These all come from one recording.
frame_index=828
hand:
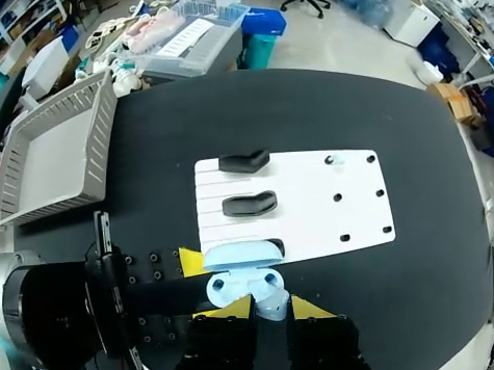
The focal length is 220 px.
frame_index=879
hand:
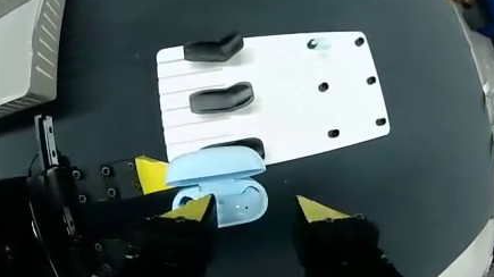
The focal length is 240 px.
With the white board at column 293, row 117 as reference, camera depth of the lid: closer.
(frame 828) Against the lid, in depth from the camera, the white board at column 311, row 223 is farther.
